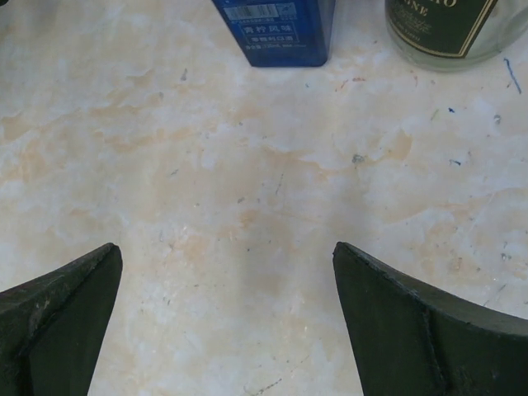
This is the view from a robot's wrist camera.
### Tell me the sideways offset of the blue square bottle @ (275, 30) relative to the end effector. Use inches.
1.1 inches right

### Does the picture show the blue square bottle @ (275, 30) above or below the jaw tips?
above

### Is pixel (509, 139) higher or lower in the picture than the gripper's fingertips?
higher

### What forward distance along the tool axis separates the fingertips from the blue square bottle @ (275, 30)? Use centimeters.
~13.8 centimeters

